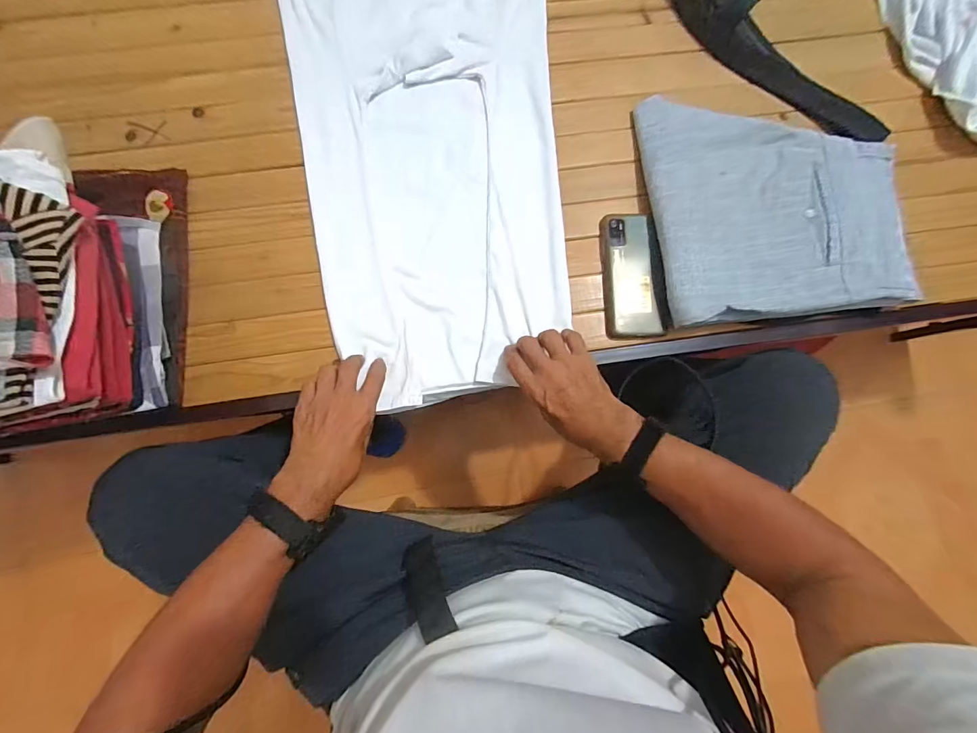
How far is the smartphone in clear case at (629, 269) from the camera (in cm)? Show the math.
Opposite edges: (628, 214), (638, 337)
Real size ≈ 15.9 cm
Apparent size = √((638 − 628)² + (337 − 214)²) = 123 px
Focal length ≈ 420 px
Distance from the camera = focal length × real size ÷ apparent size = 420 × 15.9 ÷ 123 = 54.3 cm
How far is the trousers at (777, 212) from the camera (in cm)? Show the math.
Opposite edges: (652, 212), (901, 212)
Real size ≈ 31.4 cm
Apparent size = 901 − 652 = 249 px
Distance from the camera = focal length × real size ÷ apparent size = 420 × 31.4 ÷ 249 = 53.0 cm
